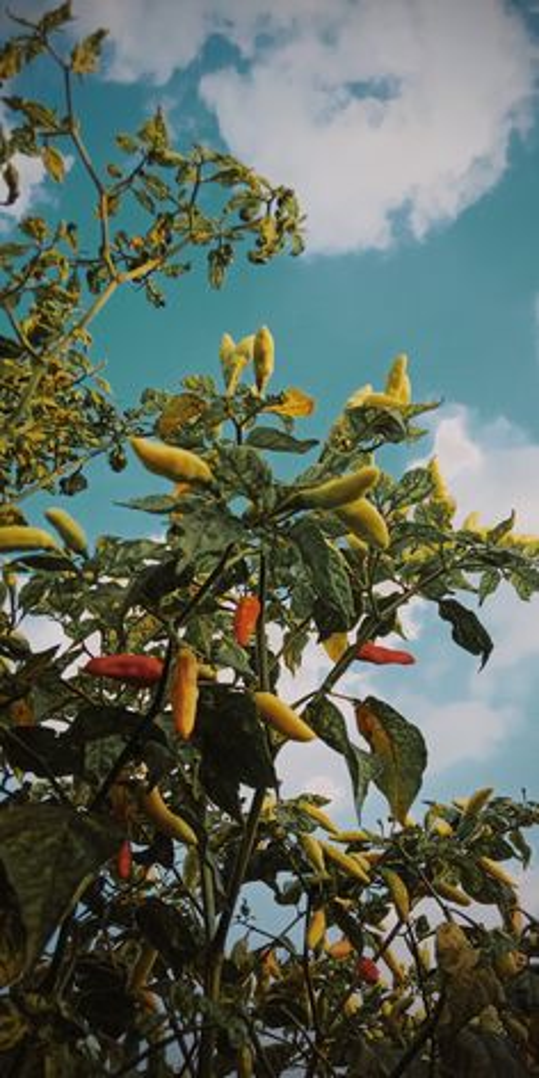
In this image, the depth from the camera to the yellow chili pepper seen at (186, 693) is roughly 45.4 centimetres.
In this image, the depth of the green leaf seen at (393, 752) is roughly 54.7 centimetres.
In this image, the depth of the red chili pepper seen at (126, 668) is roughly 49.5 centimetres.
